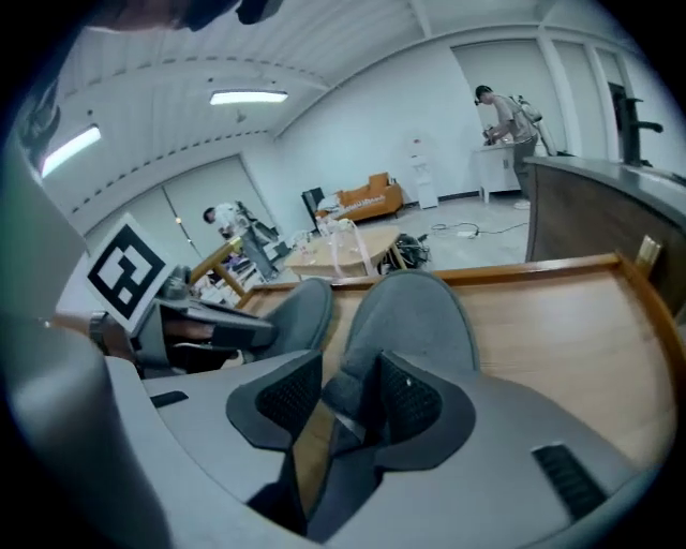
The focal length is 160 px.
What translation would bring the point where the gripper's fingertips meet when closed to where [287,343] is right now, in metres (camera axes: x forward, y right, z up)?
(0.056, -0.064, -0.023)

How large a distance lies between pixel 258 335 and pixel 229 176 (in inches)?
157.24

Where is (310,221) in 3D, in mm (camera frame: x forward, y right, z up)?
(4032, -1092, 1366)

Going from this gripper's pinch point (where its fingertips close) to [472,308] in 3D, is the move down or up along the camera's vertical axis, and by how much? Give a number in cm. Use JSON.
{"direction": "up", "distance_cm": 2.1}

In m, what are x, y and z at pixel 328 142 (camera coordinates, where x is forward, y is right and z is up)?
(2.683, -0.473, 2.617)

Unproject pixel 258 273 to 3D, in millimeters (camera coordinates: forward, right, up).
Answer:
(2306, -1446, -1)

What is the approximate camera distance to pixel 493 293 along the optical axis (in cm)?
12.5

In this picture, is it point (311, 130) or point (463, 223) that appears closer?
point (463, 223)

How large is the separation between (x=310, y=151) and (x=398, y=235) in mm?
3399

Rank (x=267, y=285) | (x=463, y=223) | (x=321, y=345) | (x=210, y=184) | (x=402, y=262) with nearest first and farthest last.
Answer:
(x=321, y=345) → (x=267, y=285) → (x=402, y=262) → (x=463, y=223) → (x=210, y=184)

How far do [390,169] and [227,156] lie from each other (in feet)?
10.638

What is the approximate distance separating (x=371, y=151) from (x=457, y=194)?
5.455 feet

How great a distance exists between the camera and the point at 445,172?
2138 mm

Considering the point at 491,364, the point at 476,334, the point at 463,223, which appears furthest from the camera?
the point at 463,223

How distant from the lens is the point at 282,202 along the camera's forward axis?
3.392m

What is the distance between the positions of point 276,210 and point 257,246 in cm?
153.0

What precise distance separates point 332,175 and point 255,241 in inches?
84.01

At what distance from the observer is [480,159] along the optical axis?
151.1 centimetres

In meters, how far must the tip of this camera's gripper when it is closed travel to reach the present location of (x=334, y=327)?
0.079

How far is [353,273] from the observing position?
0.881 meters

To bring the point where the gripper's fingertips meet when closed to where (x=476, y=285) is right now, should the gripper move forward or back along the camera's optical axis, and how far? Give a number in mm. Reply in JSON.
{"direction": "forward", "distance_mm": 33}

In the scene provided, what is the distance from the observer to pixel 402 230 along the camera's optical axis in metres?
2.045

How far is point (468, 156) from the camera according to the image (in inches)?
71.16

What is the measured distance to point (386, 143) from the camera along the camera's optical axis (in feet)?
7.525

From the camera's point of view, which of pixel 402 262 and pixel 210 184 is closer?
pixel 402 262

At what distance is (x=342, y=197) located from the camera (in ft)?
10.622

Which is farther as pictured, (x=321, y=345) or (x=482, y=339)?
(x=321, y=345)
